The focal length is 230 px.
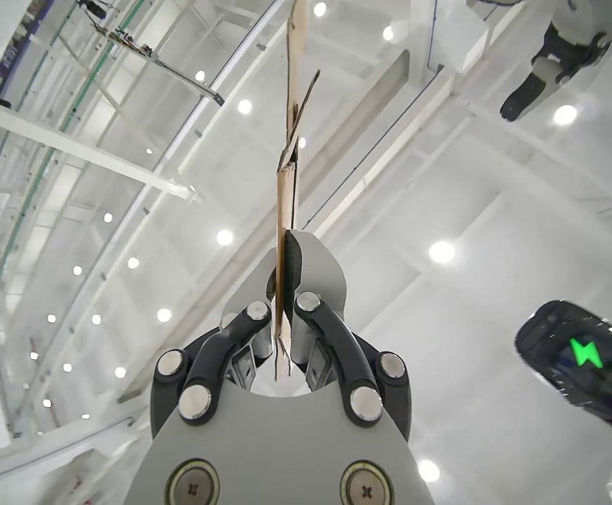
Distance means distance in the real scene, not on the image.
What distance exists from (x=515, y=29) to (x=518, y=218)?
2273 mm

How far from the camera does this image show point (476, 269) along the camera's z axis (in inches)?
117.69

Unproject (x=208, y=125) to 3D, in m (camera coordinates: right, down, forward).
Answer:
(-1.359, -1.907, 3.639)

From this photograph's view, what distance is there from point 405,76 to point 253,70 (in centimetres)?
222.9

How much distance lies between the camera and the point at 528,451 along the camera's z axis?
2715 mm

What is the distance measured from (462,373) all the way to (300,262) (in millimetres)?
4206

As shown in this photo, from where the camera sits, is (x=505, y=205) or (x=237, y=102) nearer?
(x=505, y=205)

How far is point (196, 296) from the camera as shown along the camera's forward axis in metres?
3.964

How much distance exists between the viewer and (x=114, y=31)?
11.224 feet

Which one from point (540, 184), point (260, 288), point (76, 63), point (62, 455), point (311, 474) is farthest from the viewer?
point (76, 63)

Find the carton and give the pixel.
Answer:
[289, 192]

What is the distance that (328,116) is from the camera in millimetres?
3398

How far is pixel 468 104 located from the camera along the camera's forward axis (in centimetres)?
275.8

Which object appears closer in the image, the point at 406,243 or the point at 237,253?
the point at 406,243

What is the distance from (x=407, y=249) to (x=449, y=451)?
3.023m

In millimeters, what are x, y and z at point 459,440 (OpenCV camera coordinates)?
(2382, 2778, 3132)

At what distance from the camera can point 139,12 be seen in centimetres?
350.5

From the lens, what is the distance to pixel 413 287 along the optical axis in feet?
10.921
